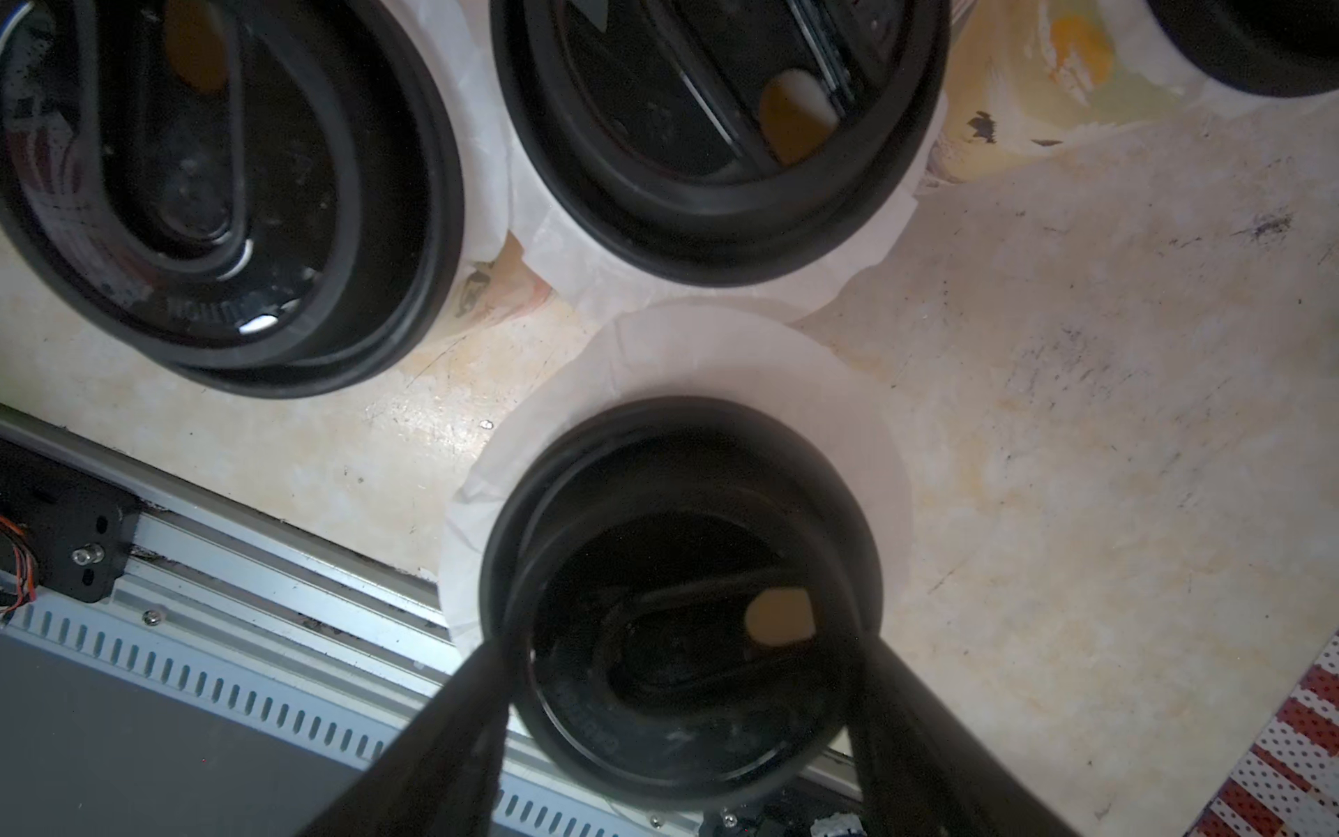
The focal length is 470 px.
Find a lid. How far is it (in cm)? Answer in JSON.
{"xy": [722, 129], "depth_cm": 8.4}
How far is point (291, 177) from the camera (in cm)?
8.7
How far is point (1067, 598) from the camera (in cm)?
31.7
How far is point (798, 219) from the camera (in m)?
0.096
